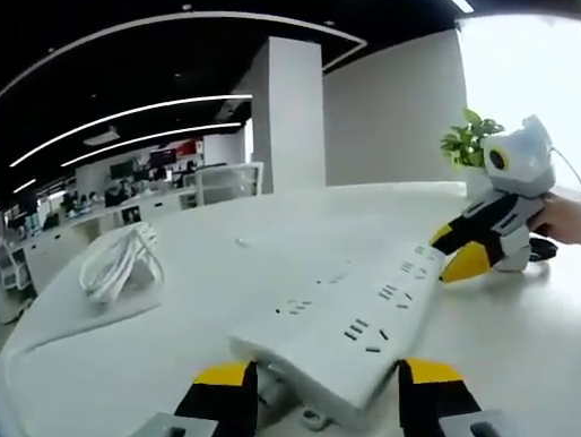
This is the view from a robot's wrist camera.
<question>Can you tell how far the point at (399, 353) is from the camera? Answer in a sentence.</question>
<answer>The camera's distance to the point at (399, 353) comes out to 0.10 metres.</answer>
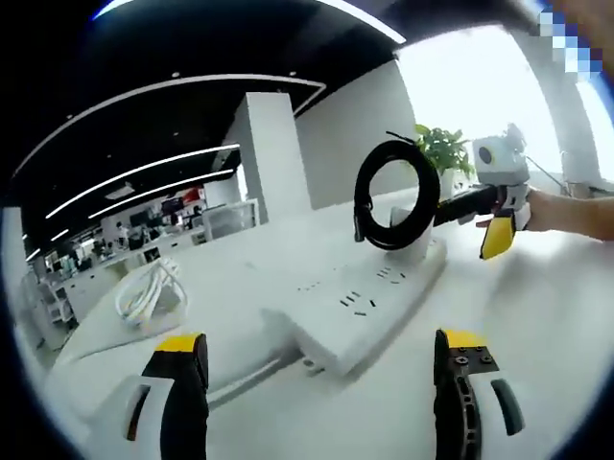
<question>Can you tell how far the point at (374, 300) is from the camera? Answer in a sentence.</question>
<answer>The camera's distance to the point at (374, 300) comes out to 0.13 metres.</answer>
